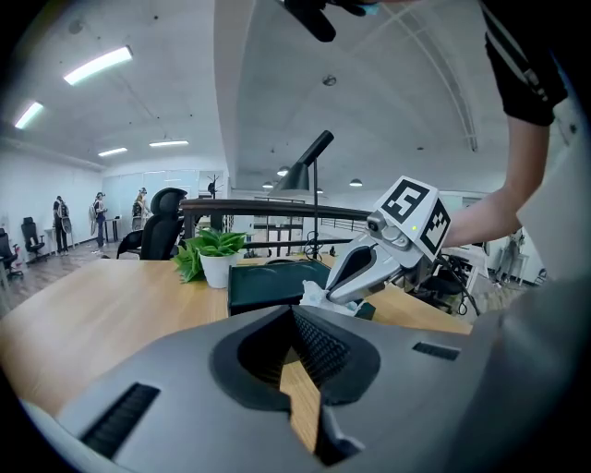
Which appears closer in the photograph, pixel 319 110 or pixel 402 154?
pixel 319 110

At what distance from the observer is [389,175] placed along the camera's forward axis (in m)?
5.024

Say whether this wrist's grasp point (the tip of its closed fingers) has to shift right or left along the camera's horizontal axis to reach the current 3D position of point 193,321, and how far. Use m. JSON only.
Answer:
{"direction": "left", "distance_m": 0.209}

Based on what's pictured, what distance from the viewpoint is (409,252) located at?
5.41 inches

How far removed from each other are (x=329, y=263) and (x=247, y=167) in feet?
19.146

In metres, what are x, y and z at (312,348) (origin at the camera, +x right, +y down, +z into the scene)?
(0.011, 0.070, 0.073)

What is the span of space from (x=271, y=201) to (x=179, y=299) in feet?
2.057

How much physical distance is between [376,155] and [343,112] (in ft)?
7.187

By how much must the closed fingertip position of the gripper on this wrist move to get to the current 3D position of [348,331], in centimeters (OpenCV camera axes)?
(1.9, -0.6, -5.0)

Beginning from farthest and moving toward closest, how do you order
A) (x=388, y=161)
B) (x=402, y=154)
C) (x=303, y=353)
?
(x=388, y=161), (x=402, y=154), (x=303, y=353)

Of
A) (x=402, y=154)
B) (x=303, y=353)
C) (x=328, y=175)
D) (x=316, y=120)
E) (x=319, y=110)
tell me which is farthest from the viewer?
(x=328, y=175)

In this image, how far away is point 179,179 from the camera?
373.6 cm

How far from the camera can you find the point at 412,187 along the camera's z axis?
139 mm

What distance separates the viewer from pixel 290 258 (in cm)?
61.4

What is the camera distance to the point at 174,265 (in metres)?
0.437

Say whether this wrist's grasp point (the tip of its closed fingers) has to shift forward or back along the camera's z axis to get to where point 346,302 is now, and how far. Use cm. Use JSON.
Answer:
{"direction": "forward", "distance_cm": 6.8}

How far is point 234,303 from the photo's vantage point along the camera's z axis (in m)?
0.201

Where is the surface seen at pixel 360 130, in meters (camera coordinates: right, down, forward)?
(1.832, -2.975, 3.113)

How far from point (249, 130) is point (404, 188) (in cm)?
454.3

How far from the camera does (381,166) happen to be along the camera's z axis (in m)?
4.571

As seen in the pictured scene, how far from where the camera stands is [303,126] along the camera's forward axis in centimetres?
318.5

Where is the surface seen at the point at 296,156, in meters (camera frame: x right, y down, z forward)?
(0.069, -2.880, 4.560)

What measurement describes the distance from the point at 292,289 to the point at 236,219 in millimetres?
5585

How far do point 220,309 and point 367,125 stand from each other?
459.1 centimetres

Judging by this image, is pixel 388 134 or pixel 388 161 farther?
pixel 388 161

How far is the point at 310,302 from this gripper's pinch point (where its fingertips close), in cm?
8.5

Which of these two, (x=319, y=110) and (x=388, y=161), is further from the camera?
(x=388, y=161)
